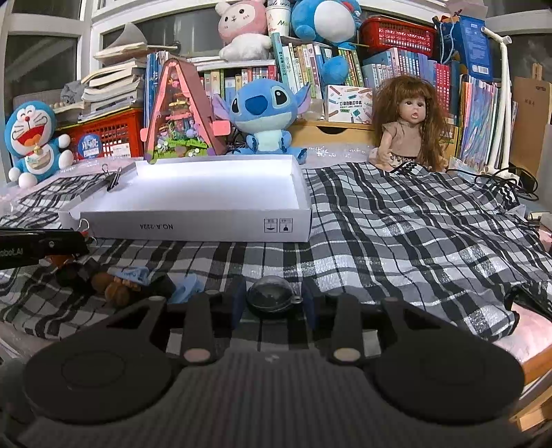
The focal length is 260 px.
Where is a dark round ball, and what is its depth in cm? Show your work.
Position in the image: (269, 297)
Opposite edges: (268, 275), (272, 314)
Size in the image = √((272 − 268)² + (314 − 275)²) = 39 px
Actual size ≈ 2.5 cm
Depth = focal length × actual size / size in the image = 260 × 2.5 / 39 = 16.7 cm
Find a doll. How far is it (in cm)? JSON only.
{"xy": [407, 127], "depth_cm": 49.2}
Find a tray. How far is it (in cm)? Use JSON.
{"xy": [193, 227], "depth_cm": 23.3}
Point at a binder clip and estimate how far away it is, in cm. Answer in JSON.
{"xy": [112, 179], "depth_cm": 34.8}
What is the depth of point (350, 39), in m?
0.587
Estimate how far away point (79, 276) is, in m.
0.158
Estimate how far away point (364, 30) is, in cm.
56.7
